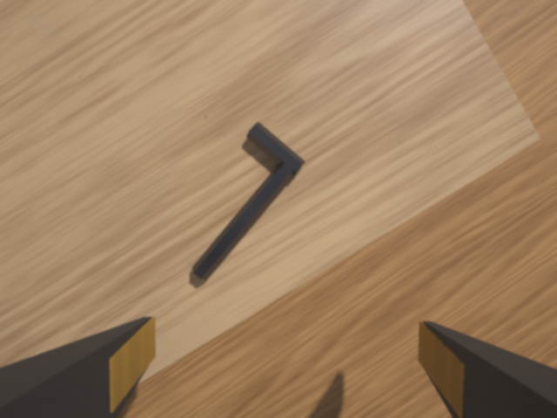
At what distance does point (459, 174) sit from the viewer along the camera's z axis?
17.5 centimetres

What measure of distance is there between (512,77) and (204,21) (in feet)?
0.446

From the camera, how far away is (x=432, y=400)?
0.183 meters

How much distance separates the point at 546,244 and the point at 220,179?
0.149m

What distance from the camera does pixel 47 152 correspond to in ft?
0.573

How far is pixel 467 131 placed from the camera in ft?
0.571

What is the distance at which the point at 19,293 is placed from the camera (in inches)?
7.05

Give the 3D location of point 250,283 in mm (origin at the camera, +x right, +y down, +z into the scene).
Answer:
(-13, 34, 179)

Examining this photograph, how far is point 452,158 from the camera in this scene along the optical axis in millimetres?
175

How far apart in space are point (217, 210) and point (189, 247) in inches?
0.83

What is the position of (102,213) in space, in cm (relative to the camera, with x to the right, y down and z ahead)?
(-7.9, 0.2, 17.7)

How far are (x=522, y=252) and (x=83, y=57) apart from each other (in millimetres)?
212

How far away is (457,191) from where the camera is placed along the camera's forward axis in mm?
176

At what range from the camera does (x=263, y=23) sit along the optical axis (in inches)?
6.73
